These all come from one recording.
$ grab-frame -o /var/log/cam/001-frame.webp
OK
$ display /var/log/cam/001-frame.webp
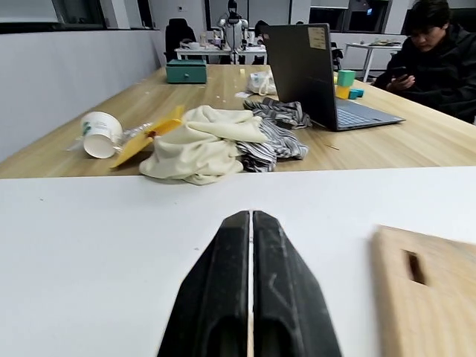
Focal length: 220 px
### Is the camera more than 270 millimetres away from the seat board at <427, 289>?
no

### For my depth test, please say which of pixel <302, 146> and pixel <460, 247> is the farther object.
pixel <302, 146>

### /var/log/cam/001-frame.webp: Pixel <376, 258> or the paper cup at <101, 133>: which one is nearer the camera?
pixel <376, 258>

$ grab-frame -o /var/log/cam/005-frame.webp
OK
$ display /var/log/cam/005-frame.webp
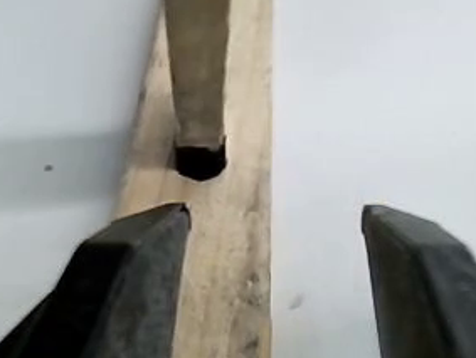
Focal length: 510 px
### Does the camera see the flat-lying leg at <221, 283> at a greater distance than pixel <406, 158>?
no

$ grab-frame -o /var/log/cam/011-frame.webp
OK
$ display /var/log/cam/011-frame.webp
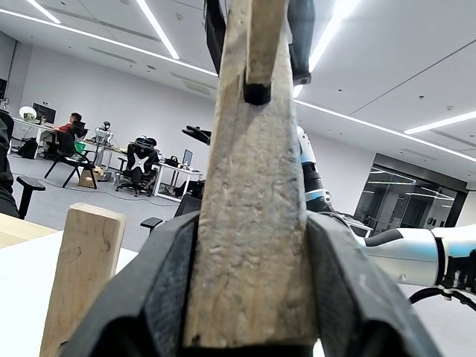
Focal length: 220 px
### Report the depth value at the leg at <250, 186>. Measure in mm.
89 millimetres

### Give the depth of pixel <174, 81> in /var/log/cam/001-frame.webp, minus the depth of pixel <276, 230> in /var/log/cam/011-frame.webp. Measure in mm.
969 millimetres

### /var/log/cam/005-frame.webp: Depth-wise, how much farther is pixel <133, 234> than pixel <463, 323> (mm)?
20 millimetres

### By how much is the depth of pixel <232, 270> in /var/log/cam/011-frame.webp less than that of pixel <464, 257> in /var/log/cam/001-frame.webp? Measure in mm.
141 millimetres

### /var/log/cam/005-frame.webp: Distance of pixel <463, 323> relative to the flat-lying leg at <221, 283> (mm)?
56 millimetres

